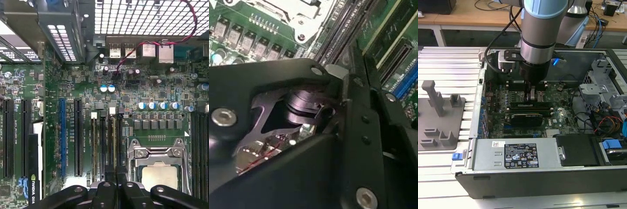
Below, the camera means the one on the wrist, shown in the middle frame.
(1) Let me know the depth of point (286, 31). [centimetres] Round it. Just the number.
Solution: 20
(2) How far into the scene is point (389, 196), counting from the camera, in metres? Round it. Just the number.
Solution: 0.08
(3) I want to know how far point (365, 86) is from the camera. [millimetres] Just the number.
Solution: 132
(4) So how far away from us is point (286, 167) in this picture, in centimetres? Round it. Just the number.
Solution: 7
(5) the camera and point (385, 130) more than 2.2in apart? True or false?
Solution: true
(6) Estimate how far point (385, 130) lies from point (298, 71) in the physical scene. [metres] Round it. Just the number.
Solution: 0.04
